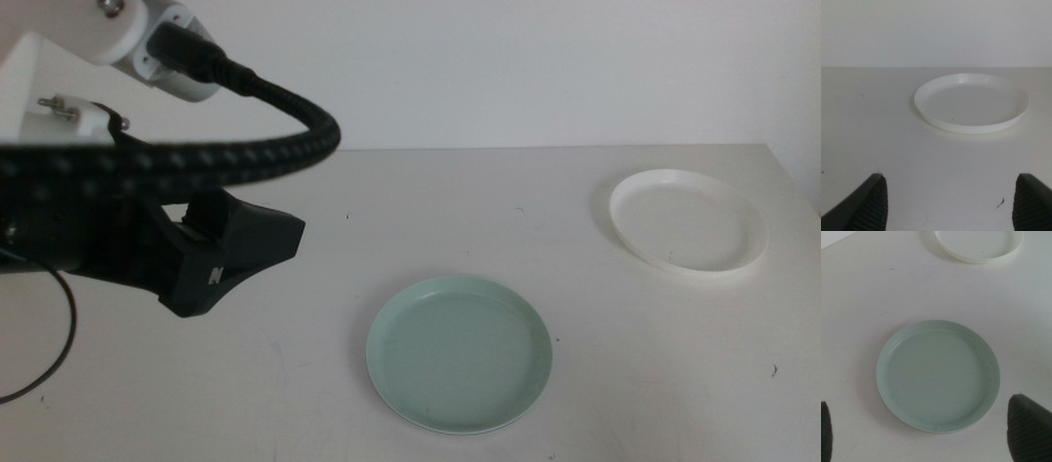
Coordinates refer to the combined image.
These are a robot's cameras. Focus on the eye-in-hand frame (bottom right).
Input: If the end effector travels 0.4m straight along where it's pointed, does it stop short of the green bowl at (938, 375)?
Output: No.
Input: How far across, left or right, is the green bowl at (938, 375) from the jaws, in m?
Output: 0.04m to the right.
